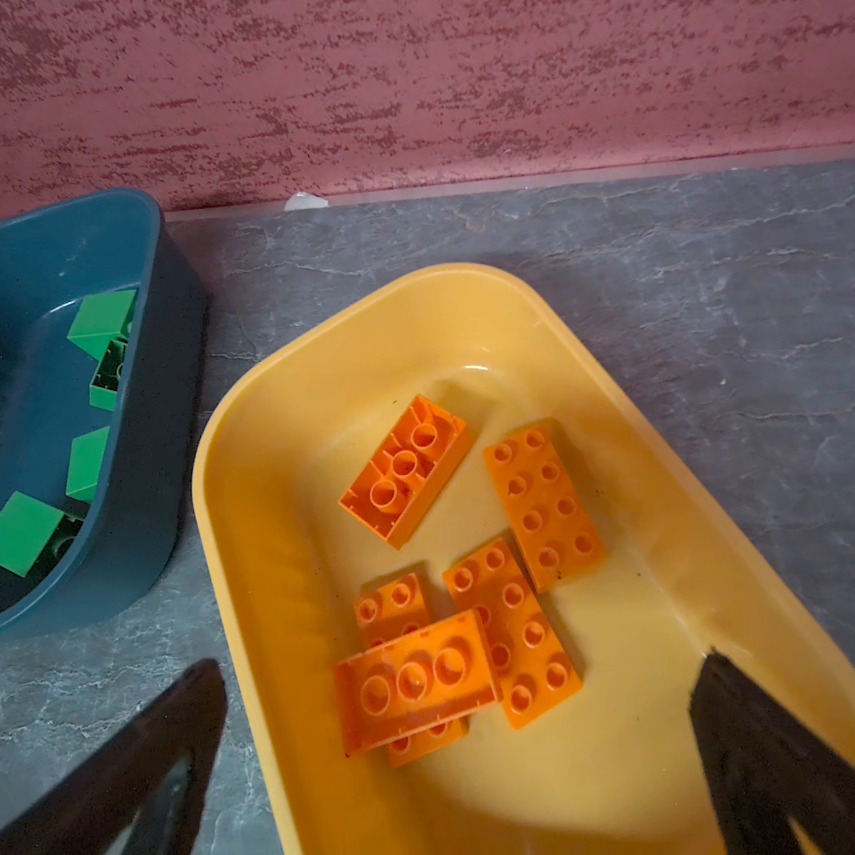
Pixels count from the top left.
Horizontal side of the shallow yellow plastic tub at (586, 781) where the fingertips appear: left
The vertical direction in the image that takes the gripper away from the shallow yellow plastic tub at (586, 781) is up.
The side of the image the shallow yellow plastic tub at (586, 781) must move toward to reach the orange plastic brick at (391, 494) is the left.
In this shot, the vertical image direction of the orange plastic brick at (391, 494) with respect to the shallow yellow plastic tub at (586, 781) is up.
